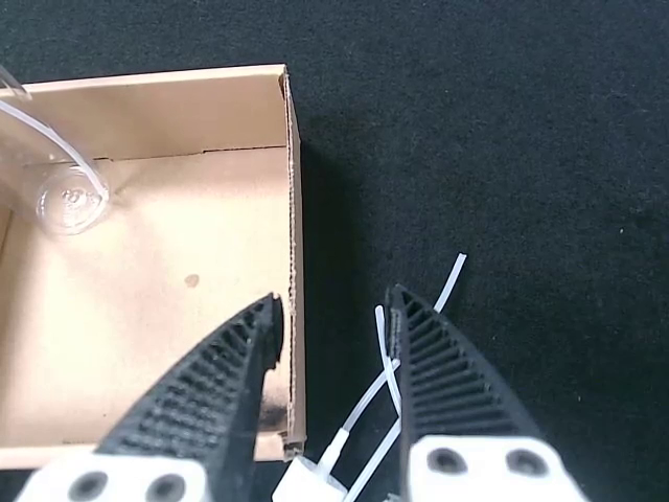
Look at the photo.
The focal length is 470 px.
Depth reading at pixel (x=190, y=321)? (Unit: centimeters)
Answer: 20.8
Measure the straight-line distance from pixel (x=263, y=339) to pixel (x=190, y=321). (Unit: centimeters)
Answer: 11.1
Please report the distance between the lens and pixel (x=100, y=93). (Unit: centimeters)
Answer: 20.4
I'd like the distance from the camera to pixel (x=91, y=98). (Unit: centimeters)
Answer: 20.7
